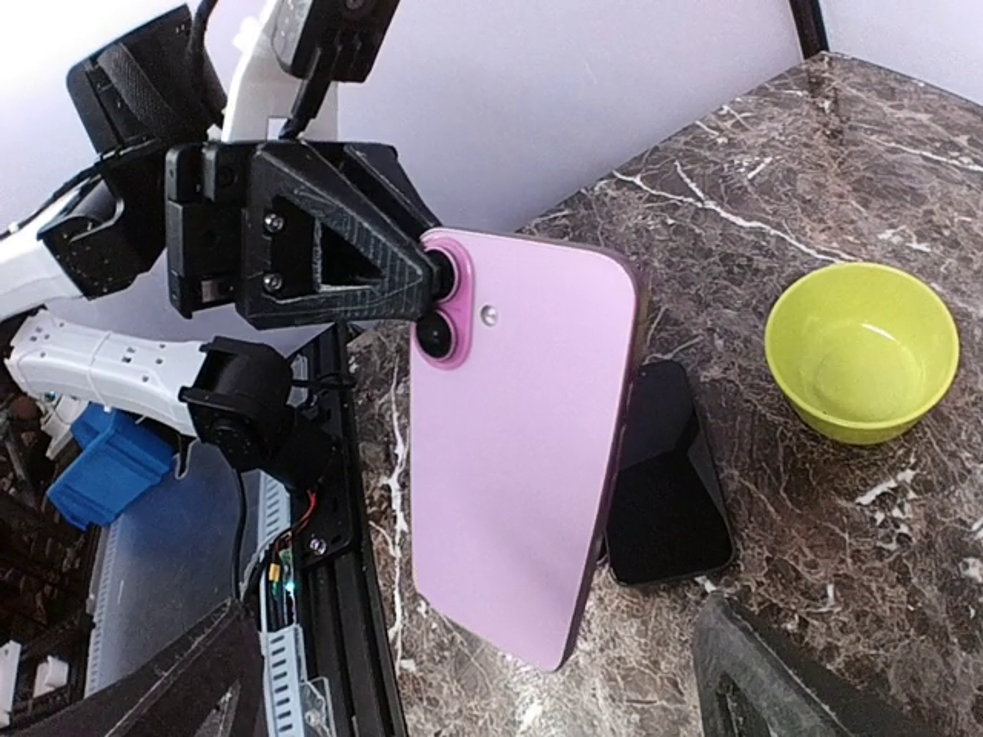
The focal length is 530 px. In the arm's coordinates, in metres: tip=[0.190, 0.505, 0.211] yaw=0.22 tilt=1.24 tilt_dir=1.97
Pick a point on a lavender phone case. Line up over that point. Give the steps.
Lavender phone case: pixel (516, 418)
Where the gripper would land: (661, 705)
Offset right in the image ≈ 0.005 m, ignoring height (the point only appears left of the landing spot because of the viewpoint)
Offset up in the image ≈ 0.060 m
Image right, in the arm's axes = (cos(yaw), sin(yaw)) = (cos(0.22), sin(0.22)) = (0.976, 0.218)
Image up, in the arm's axes = (-sin(yaw), cos(yaw)) = (-0.218, 0.976)
Move = offset right × image right + offset up × image up = 0.005 × (0.976, 0.218) + 0.060 × (-0.218, 0.976) = (-0.008, 0.060) m
New position = tip + move = (0.190, 0.505) + (-0.008, 0.060) = (0.182, 0.565) m
Distance to move = √((-0.008)² + 0.060²) = 0.061 m
Lined up already (within 0.02 m)? 0.061 ≥ 0.02, so no
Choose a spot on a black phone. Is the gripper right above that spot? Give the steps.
Black phone: pixel (667, 522)
Where the gripper would land: (661, 705)
Offset right in the image ≈ 0.020 m
Offset up in the image ≈ 0.100 m
Image right, in the arm's axes = (cos(yaw), sin(yaw)) = (cos(0.22), sin(0.22)) = (0.976, 0.218)
Image up, in the arm's axes = (-sin(yaw), cos(yaw)) = (-0.218, 0.976)
Move = offset right × image right + offset up × image up = 0.020 × (0.976, 0.218) + 0.100 × (-0.218, 0.976) = (-0.002, 0.102) m
New position = tip + move = (0.190, 0.505) + (-0.002, 0.102) = (0.188, 0.607) m
Distance to move = √((-0.002)² + 0.102²) = 0.102 m
Lined up (within 0.02 m)? 0.102 ≥ 0.02, so no
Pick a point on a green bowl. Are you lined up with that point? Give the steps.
Green bowl: pixel (862, 341)
Where the gripper would land: (661, 705)
Offset right in the image ≈ 0.171 m
Offset up in the image ≈ 0.167 m
Image right, in the arm's axes = (cos(yaw), sin(yaw)) = (cos(0.22), sin(0.22)) = (0.976, 0.218)
Image up, in the arm's axes = (-sin(yaw), cos(yaw)) = (-0.218, 0.976)
Move = offset right × image right + offset up × image up = 0.171 × (0.976, 0.218) + 0.167 × (-0.218, 0.976) = (0.130, 0.200) m
New position = tip + move = (0.190, 0.505) + (0.130, 0.200) = (0.320, 0.705) m
Distance to move = √(0.130² + 0.200²) = 0.239 m
Lined up (within 0.02 m)? 0.239 ≥ 0.02, so no
